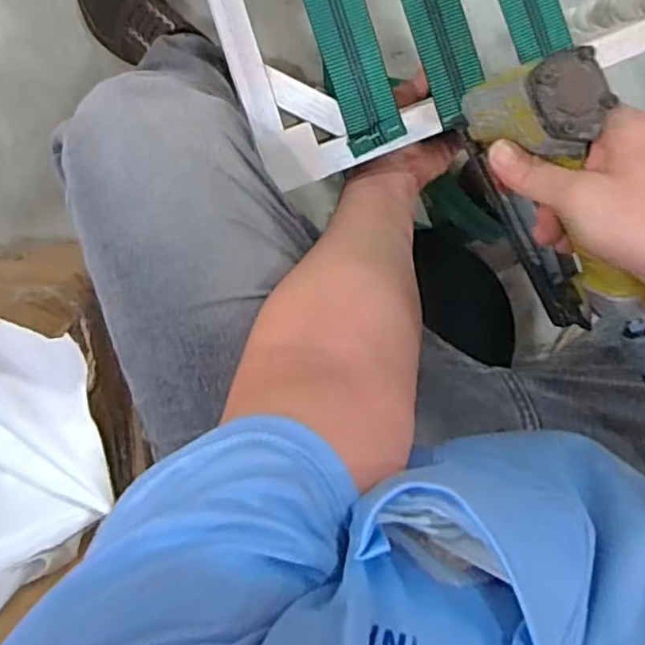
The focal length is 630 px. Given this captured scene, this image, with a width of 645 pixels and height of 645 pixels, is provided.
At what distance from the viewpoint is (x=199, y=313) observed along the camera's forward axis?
398 mm

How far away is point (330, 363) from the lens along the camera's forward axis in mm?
365

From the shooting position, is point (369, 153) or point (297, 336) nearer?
point (297, 336)

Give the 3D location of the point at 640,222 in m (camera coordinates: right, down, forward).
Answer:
(0.164, -0.057, 0.340)

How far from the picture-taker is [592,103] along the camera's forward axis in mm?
345

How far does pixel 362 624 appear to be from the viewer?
226 millimetres

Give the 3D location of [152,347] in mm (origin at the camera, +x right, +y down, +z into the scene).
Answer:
(-108, 10, 404)

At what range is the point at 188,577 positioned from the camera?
0.233 m

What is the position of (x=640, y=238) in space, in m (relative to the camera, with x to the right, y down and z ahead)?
(0.165, -0.049, 0.344)

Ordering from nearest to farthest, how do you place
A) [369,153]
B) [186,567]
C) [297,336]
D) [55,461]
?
[186,567] < [297,336] < [369,153] < [55,461]

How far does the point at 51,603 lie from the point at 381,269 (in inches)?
10.78

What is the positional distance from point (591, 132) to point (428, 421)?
0.728 ft

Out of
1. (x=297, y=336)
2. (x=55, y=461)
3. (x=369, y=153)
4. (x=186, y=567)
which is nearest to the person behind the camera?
(x=186, y=567)

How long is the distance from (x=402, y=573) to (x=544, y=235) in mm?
243

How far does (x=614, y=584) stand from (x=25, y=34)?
871mm

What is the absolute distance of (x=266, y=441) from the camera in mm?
297

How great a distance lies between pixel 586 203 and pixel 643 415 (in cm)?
19.4

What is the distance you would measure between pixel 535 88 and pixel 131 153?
24.0 centimetres

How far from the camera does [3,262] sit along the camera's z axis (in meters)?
0.639

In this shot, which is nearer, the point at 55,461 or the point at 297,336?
the point at 297,336

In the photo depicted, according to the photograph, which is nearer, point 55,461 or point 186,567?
point 186,567

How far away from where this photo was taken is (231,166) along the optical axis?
0.407 metres

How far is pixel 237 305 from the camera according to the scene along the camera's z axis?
1.350 ft
